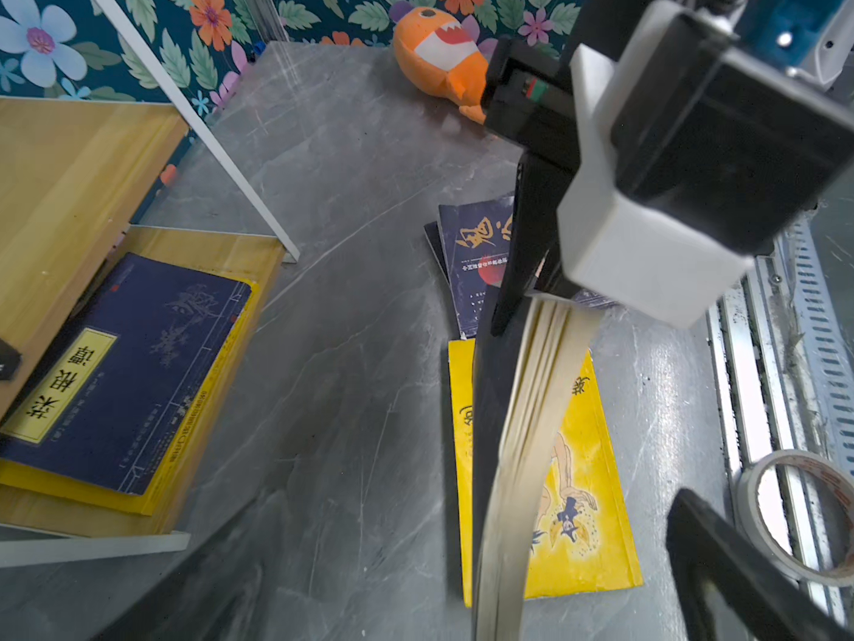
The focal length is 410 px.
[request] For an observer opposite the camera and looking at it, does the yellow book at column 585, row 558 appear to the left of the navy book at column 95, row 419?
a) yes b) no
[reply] a)
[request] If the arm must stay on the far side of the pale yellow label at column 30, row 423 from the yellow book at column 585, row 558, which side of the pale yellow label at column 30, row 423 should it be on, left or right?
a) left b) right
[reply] a)
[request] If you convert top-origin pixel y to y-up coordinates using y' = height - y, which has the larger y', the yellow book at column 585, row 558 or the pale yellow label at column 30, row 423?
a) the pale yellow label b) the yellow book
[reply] a)
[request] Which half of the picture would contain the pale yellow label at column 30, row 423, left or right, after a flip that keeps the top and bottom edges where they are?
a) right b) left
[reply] a)
